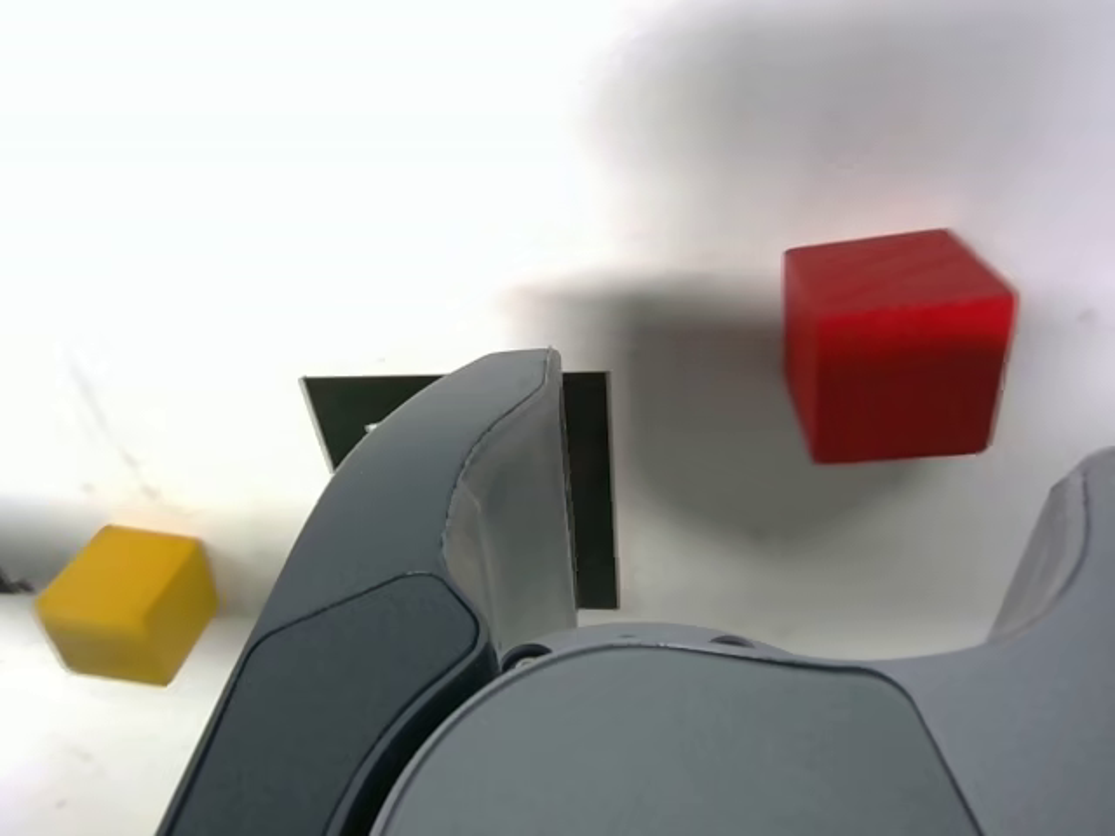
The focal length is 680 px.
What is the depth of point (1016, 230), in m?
0.167
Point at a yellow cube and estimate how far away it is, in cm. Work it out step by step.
Pixel: (126, 610)
Edge pixels: (115, 676), (138, 529)
Size in pixels = √((138 − 115)² + (676 − 529)²) = 149 px
Actual size ≈ 5.4 cm
Depth = focal length × actual size / size in pixels = 680 × 5.4 / 149 = 24.6 cm
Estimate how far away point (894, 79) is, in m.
0.152
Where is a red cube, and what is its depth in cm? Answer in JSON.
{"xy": [899, 321], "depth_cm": 14.2}
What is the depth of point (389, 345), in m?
0.206
